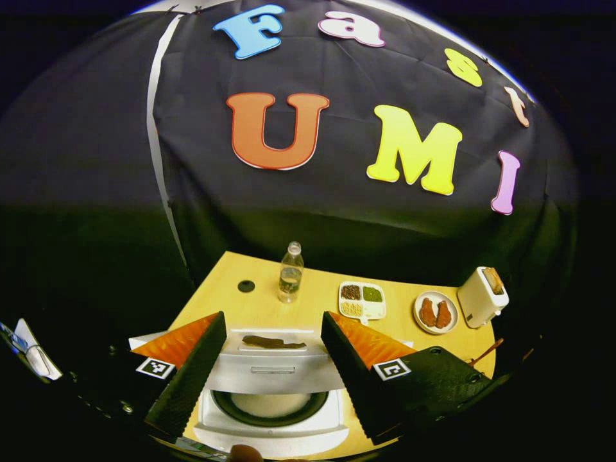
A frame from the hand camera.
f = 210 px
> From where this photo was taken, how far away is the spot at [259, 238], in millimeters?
734
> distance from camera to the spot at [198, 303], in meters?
0.483
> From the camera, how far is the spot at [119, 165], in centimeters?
40.3
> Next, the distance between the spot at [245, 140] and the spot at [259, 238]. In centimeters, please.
39.5
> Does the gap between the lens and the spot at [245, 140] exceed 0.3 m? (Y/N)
Y
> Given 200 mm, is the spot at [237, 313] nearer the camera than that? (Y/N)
N
